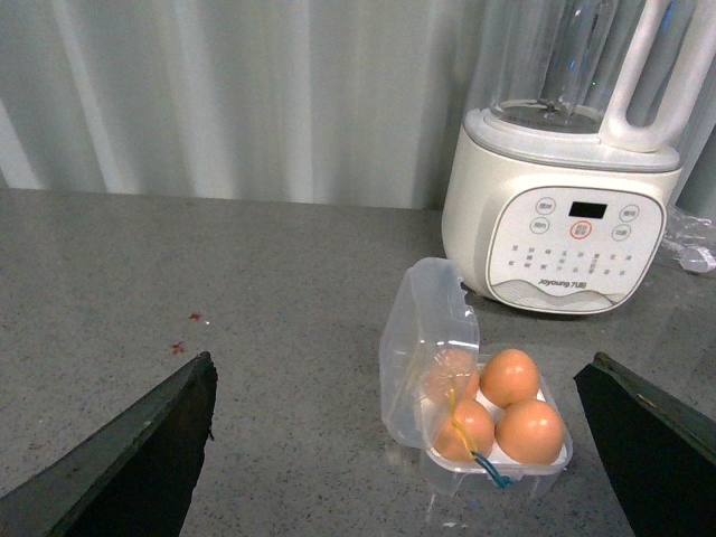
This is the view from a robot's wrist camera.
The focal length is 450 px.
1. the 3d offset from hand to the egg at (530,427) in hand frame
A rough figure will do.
Roughly 10 cm right, 16 cm down and 12 cm forward.
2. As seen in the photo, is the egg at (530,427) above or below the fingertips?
The egg at (530,427) appears below the fingertips in the photo.
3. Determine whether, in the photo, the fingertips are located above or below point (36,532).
The fingertips appear above point (36,532) in the photo.
